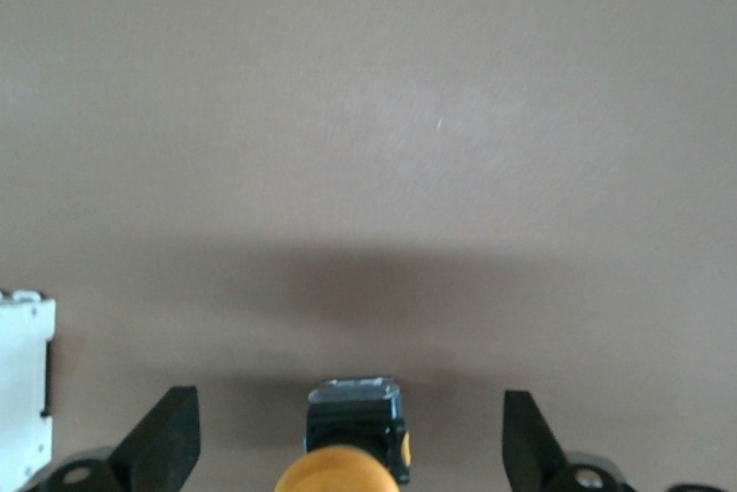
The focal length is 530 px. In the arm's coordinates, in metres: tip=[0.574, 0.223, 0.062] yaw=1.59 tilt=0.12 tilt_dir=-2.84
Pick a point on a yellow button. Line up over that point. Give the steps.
Yellow button: pixel (344, 483)
Where the gripper would land: (369, 351)
Error right in the image ≈ -0.002 m
Error up in the image ≈ -0.018 m
Image right, in the arm's axes = (cos(yaw), sin(yaw)) = (cos(1.59), sin(1.59)) = (-0.019, 1.000)
Image up, in the arm's axes = (-sin(yaw), cos(yaw)) = (-1.000, -0.019)
Move = error right × image right + error up × image up = -0.002 × (-0.019, 1.000) + (-0.018) × (-1.000, -0.019) = (0.018, -0.002) m
Goal = tip + move = (0.574, 0.223) + (0.018, -0.002) = (0.592, 0.221) m
Length of the move = √(0.018² + (-0.002)²) = 0.018 m
Lined up already (within 0.02 m)? 0.018 < 0.02, so yes
